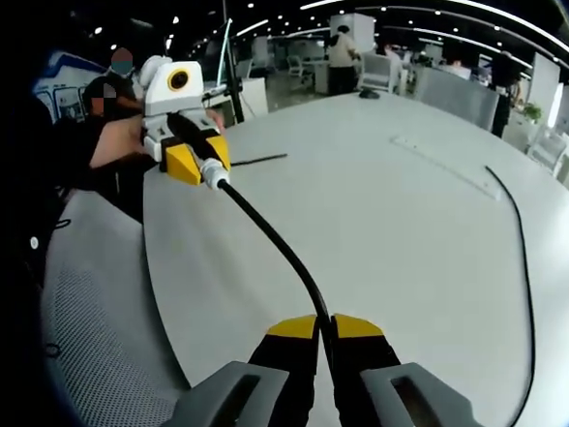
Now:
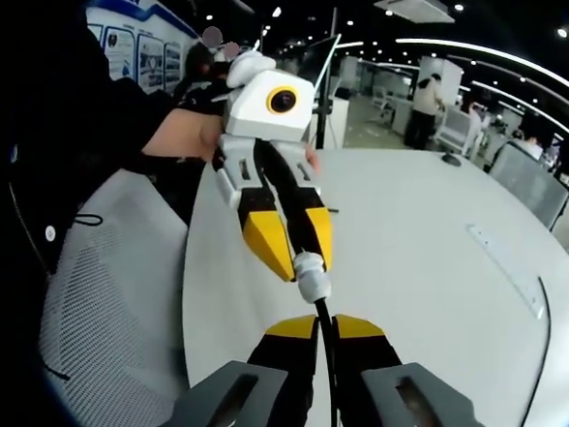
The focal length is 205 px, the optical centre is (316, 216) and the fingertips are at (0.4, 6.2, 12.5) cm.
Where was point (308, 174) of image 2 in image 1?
[207, 123]
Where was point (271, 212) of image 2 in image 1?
[181, 145]
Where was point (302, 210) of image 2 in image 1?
[203, 140]
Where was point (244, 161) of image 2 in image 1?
[161, 128]
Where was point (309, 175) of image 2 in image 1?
[208, 123]
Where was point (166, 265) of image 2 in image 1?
[131, 260]
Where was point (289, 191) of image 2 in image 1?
[194, 133]
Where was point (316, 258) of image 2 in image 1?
[215, 160]
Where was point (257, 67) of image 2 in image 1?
[158, 64]
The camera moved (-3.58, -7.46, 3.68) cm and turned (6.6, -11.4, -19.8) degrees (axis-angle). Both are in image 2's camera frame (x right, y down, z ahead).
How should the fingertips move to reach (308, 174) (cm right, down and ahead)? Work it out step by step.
Same point in image 1: (207, 123)
Lens distortion: too large to triangulate
Estimated depth ≈ 18.7 cm
Right of the camera = (x - centre x) · depth / focal length = (308 - 316) · 18.7 / 205 = -0.7 cm
Down from the camera = (y - centre y) · depth / focal length = (174 - 216) · 18.7 / 205 = -3.8 cm
Offset = (right, down, depth) - fingertips = (-0.7, -3.8, 18.7) - (0.4, 6.2, 12.5) = (-1.1, -10.0, 6.2) cm
Would closing now pinch that exact spot? no
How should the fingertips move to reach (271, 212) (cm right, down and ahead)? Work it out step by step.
Same point in image 1: (181, 145)
Lens distortion: too large to triangulate
Estimated depth ≈ 14.3 cm
Right of the camera = (x - centre x) · depth / focal length = (271 - 316) · 14.3 / 205 = -3.1 cm
Down from the camera = (y - centre y) · depth / focal length = (212 - 216) · 14.3 / 205 = -0.3 cm
Offset = (right, down, depth) - fingertips = (-3.1, -0.3, 14.3) - (0.4, 6.2, 12.5) = (-3.5, -6.5, 1.8) cm
Would closing now pinch that exact spot? no
